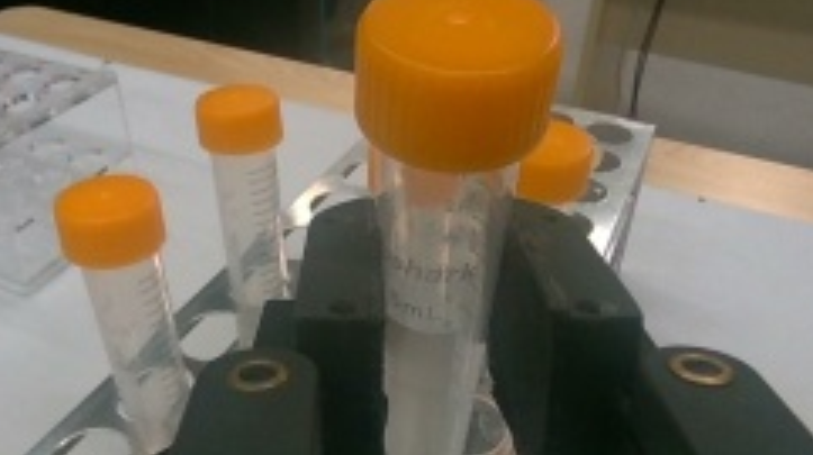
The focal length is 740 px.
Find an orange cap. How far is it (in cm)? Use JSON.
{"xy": [457, 38], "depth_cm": 6.2}
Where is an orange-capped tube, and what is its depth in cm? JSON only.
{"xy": [109, 207], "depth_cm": 14.5}
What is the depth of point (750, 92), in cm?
141.6
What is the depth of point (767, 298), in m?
0.330
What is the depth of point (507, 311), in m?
0.090
